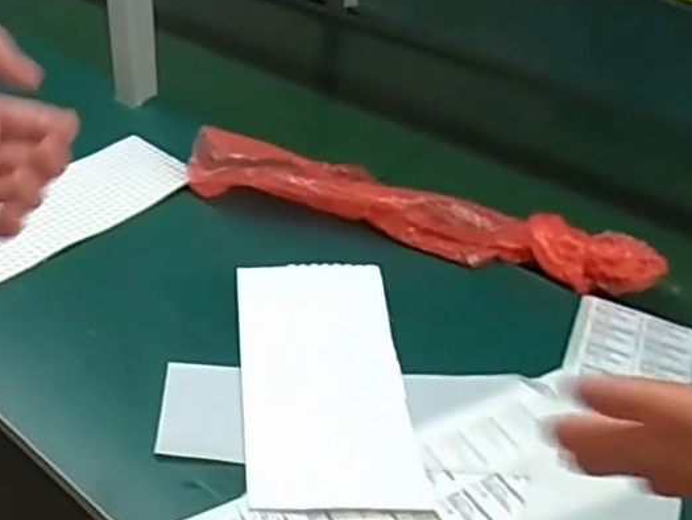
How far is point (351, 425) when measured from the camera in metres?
0.56

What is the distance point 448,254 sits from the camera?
0.72 meters

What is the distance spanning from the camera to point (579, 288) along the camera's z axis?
0.70 metres

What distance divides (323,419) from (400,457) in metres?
0.06

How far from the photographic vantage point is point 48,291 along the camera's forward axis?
25.19 inches

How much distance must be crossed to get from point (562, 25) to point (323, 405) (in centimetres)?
90.0

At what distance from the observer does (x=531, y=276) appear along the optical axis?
71.0 centimetres

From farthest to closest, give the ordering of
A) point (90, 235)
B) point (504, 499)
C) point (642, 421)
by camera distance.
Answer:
point (90, 235) > point (504, 499) > point (642, 421)

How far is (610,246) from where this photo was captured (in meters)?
0.69

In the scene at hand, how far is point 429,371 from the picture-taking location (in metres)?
0.61

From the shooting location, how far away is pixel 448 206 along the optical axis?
28.07 inches

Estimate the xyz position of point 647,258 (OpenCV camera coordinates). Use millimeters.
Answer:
(247, 0, 678)

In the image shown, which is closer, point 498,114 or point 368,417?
point 368,417

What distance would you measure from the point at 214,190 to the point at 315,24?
51.9 cm

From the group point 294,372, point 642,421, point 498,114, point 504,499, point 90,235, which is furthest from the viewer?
point 498,114

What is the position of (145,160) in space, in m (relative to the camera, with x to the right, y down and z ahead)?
(-0.212, -0.106, 0.776)

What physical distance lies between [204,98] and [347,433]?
20.05 inches

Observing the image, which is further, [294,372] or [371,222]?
[371,222]

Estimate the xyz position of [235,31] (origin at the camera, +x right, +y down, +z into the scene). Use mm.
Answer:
(-176, -358, 1187)

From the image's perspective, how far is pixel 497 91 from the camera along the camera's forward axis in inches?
44.20

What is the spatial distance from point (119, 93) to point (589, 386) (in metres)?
0.76

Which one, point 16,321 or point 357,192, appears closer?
point 16,321

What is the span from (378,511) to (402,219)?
0.31 meters
